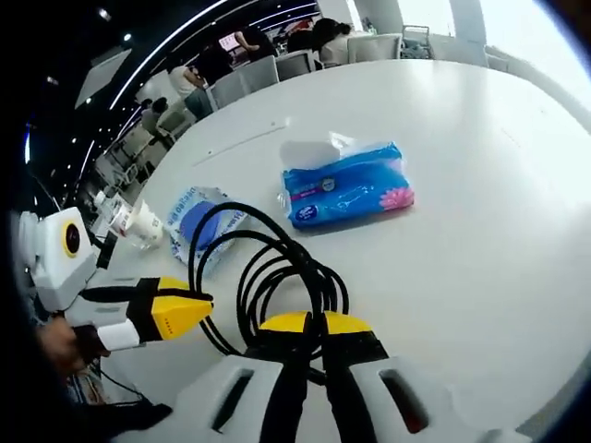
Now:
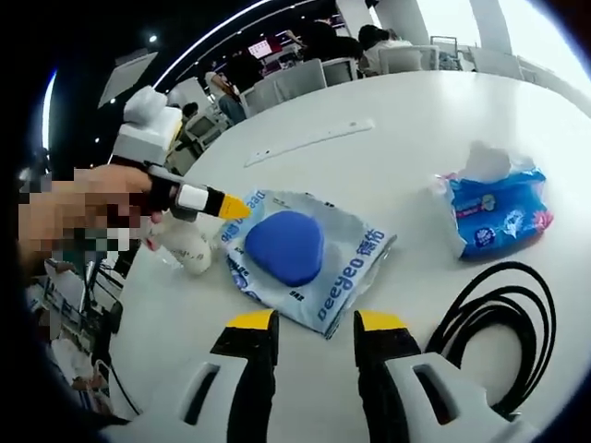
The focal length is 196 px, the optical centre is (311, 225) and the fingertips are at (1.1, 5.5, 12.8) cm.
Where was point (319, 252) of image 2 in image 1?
[213, 229]
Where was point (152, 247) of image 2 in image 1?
[124, 234]
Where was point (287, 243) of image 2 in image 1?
[198, 222]
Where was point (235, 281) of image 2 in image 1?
[172, 251]
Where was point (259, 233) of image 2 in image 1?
[185, 218]
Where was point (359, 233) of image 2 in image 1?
[235, 214]
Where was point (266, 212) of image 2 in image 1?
[194, 203]
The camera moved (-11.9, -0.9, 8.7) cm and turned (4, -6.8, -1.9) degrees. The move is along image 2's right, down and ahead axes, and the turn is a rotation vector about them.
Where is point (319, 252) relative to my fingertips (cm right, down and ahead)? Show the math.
Match in image 1: (213, 229)
Lens distortion: too large to triangulate
Depth by eye ~ 18.5 cm
Right of the camera = (x - centre x) * depth / focal length = (319 - 311) * 18.5 / 196 = 0.8 cm
Down from the camera = (y - centre y) * depth / focal length = (252 - 225) * 18.5 / 196 = 2.5 cm
Offset = (right, down, depth) - fingertips = (0.8, 2.5, 18.5) - (1.1, 5.5, 12.8) = (-0.3, -3.0, 5.7) cm
Between the fingers? no
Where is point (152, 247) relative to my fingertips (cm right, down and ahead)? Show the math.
Match in image 1: (124, 234)
Lens distortion: too large to triangulate
Depth by eye ~ 20.2 cm
Right of the camera ~ -21.7 cm
Down from the camera ~ 3.0 cm
Offset = (right, down, depth) - fingertips = (-21.7, 3.0, 20.2) - (1.1, 5.5, 12.8) = (-22.8, -2.5, 7.4) cm
Between the fingers? no
